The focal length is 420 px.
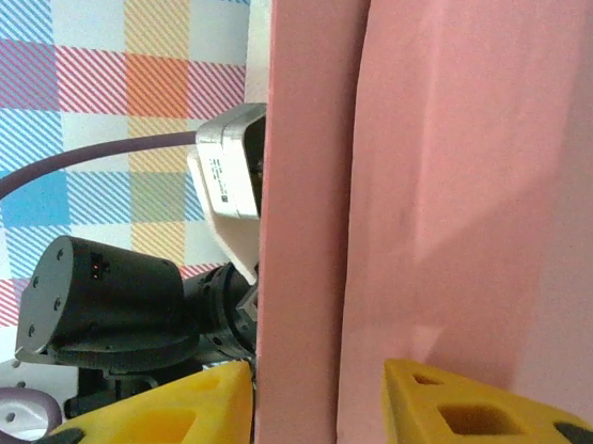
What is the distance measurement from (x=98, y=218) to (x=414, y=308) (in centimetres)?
66.6

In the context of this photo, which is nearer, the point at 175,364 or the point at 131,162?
the point at 175,364

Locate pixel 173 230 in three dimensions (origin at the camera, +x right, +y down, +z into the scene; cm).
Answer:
(-20.9, 1.4, 72.2)

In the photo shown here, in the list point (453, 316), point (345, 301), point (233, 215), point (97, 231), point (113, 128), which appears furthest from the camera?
point (97, 231)

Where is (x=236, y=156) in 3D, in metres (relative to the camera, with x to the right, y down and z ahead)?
(-0.024, -0.026, 0.170)

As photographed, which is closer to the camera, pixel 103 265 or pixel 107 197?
pixel 103 265

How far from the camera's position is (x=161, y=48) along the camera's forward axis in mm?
608

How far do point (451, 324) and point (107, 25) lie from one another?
0.633 m

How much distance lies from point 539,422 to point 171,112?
0.658 m

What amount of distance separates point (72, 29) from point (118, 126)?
136 mm

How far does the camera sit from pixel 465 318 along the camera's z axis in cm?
9.0

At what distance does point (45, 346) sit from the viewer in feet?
0.608

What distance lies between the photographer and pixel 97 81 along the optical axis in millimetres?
596

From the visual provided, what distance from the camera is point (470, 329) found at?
9.0 centimetres

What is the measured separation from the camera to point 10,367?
276mm

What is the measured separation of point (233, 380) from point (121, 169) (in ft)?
2.089

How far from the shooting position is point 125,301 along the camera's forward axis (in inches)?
7.90

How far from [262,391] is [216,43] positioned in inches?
24.47

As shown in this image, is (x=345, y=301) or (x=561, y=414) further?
(x=345, y=301)

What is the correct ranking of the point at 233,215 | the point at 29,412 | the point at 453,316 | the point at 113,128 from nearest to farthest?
the point at 453,316 < the point at 233,215 < the point at 29,412 < the point at 113,128

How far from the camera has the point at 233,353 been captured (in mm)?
230

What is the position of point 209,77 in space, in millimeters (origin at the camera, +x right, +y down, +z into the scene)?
(-132, -221, 645)

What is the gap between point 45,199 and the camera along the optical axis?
2.068ft
